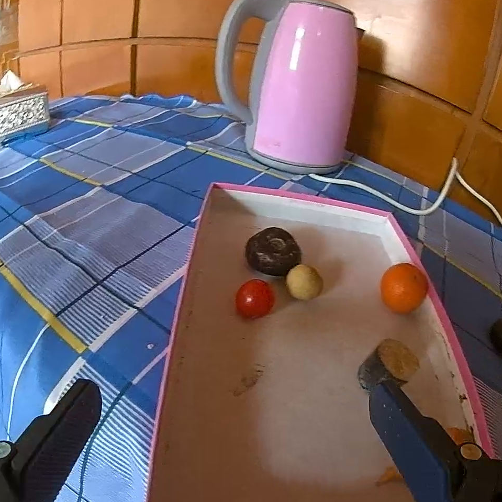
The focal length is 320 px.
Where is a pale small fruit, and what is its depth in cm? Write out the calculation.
Location: (303, 281)
Edges: (294, 267), (313, 298)
Apparent size = √((313 − 294)² + (298 − 267)²) = 36 px
Actual size ≈ 2.6 cm
Distance = focal length × actual size ÷ apparent size = 320 × 2.6 ÷ 36 = 23.1 cm
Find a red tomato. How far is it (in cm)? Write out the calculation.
Location: (254, 299)
Edges: (235, 299), (275, 299)
Apparent size = 275 − 235 = 40 px
Actual size ≈ 2.6 cm
Distance = focal length × actual size ÷ apparent size = 320 × 2.6 ÷ 40 = 20.8 cm
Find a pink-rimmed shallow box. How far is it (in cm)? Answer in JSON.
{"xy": [179, 320], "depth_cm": 18.0}
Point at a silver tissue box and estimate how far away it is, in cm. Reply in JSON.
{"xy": [5, 118], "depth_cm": 41.6}
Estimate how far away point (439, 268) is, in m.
0.303
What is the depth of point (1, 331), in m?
0.195
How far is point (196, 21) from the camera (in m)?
0.515
